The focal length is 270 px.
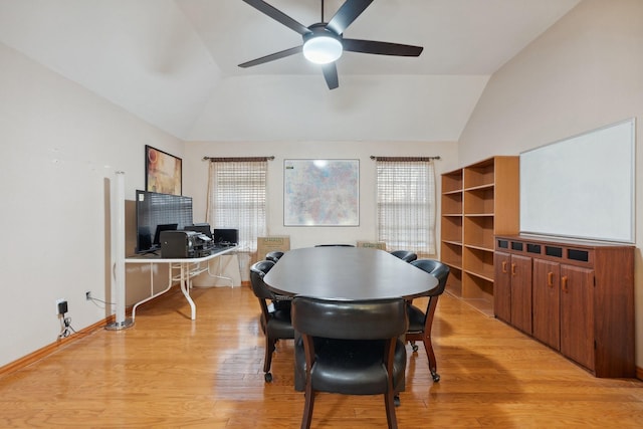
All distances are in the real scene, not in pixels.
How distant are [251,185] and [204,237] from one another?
5.34ft

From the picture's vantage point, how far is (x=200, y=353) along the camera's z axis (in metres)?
2.41

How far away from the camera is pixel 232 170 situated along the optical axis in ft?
15.5

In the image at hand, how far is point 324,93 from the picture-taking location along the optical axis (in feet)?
13.6

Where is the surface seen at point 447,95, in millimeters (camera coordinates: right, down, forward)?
(1920, -1805, 4164)

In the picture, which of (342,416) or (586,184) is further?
(586,184)

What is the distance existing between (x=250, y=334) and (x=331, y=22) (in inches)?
112

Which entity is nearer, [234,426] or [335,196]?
[234,426]

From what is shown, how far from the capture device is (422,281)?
1.63 m

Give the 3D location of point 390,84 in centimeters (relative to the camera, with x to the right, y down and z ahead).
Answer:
(101, -191, 403)

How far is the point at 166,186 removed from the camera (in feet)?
13.5

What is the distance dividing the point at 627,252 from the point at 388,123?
3289 millimetres

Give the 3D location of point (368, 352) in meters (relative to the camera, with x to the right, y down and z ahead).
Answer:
(0.24, 0.72, 1.43)

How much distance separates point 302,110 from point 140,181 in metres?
2.52

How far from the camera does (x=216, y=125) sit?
14.8 feet

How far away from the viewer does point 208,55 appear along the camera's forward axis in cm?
340

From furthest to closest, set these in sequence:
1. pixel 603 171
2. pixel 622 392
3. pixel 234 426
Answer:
pixel 603 171, pixel 622 392, pixel 234 426

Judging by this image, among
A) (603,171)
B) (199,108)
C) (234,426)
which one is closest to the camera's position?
(234,426)

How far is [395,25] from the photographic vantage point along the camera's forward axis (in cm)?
285

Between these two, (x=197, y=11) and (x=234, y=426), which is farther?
(x=197, y=11)

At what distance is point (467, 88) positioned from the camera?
4.07m

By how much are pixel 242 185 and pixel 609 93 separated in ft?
14.8

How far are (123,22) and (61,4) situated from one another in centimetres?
44
